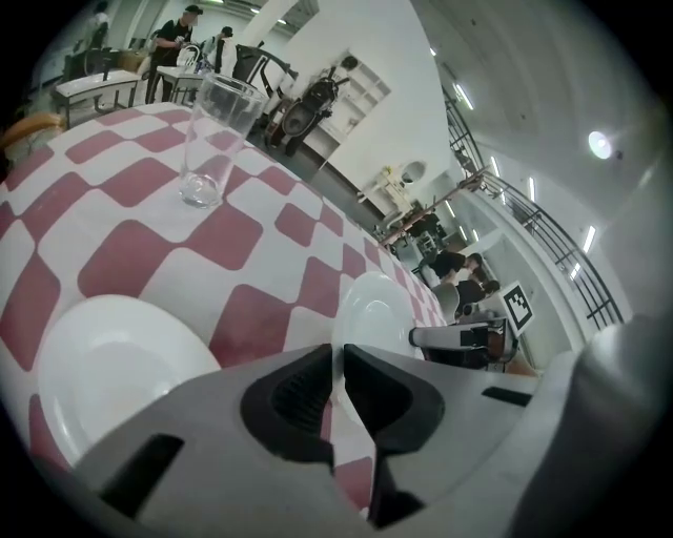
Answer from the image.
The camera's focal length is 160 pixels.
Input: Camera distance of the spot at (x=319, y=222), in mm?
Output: Roughly 298 mm.
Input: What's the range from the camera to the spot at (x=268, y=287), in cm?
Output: The spot at (x=268, y=287) sits about 16.6 cm away.
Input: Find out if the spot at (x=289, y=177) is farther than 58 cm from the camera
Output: no
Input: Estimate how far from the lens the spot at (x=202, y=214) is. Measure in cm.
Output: Around 14.2 cm.
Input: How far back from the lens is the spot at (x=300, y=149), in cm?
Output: About 255.3 cm.
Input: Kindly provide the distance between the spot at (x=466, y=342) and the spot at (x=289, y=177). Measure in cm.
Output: I'd say 41.4 cm.
